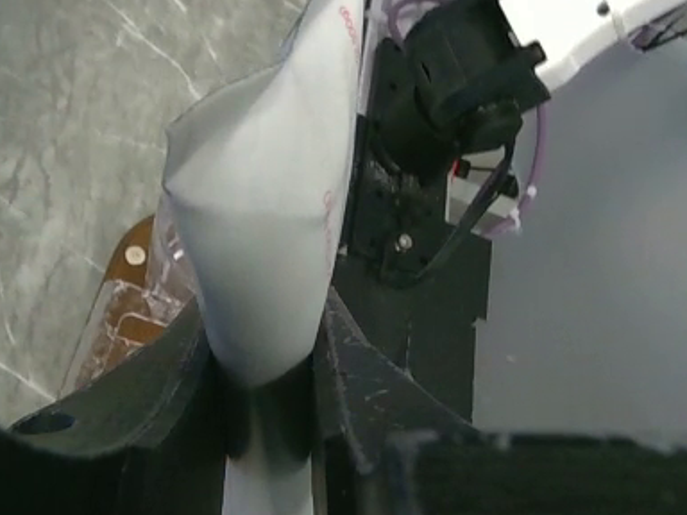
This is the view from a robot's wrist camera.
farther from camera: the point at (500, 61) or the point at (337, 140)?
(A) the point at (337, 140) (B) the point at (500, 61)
(B) the point at (500, 61)

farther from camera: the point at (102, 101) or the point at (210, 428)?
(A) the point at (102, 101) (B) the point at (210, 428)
(A) the point at (102, 101)

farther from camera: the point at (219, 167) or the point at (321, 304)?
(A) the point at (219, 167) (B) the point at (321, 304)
(B) the point at (321, 304)

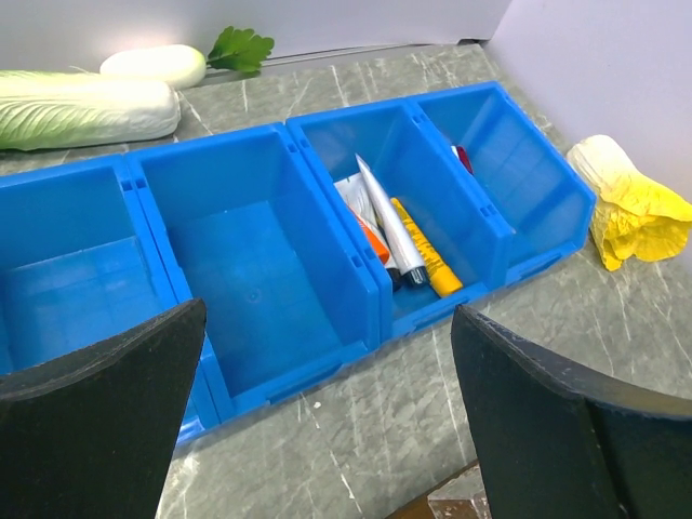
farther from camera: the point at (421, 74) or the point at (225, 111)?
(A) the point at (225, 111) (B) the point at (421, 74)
(B) the point at (421, 74)

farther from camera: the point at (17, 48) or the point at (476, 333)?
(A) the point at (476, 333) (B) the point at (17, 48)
(B) the point at (17, 48)

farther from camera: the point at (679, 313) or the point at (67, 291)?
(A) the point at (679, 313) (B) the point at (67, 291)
(A) the point at (679, 313)

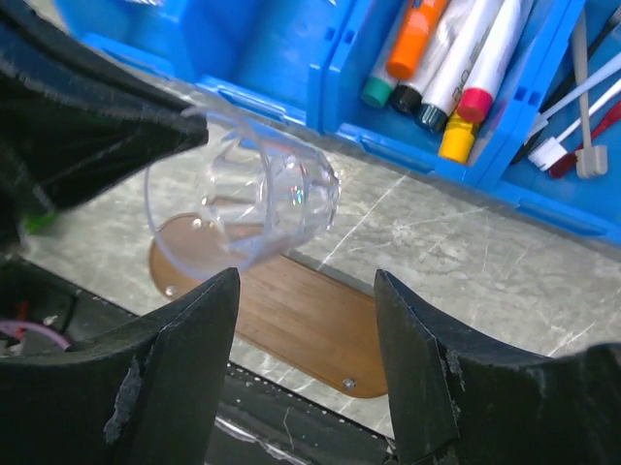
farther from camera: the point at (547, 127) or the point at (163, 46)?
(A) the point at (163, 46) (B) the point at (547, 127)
(A) the point at (163, 46)

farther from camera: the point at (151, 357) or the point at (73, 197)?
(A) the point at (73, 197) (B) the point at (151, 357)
(A) the point at (73, 197)

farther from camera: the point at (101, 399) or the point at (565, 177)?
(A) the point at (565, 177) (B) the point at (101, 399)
(A) the point at (565, 177)

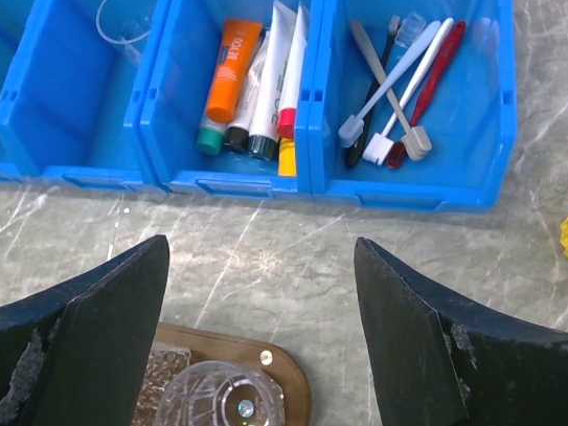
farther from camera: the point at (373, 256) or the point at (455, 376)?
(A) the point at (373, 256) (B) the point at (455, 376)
(A) the point at (373, 256)

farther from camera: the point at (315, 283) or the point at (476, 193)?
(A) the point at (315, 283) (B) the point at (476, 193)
(A) the point at (315, 283)

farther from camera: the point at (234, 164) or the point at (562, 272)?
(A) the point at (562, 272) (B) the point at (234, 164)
(B) the point at (234, 164)

